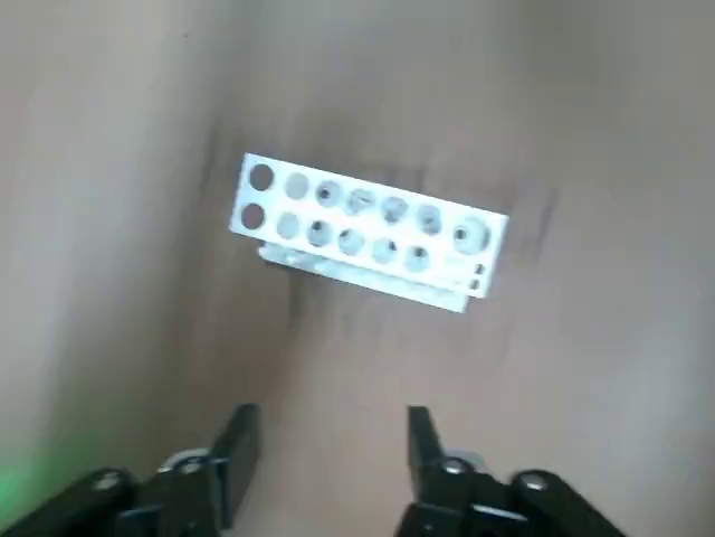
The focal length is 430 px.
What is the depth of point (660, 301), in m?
0.41
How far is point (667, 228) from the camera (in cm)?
40.8
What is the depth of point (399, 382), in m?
0.46
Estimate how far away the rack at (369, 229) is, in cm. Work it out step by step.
True span ≈ 22.6 cm
Edges: (233, 202), (494, 266)
Span in pixels = √((494 - 233)² + (266 - 202)²) = 269 px
Depth = focal length × true span / span in pixels = 430 × 22.6 / 269 = 36.1 cm
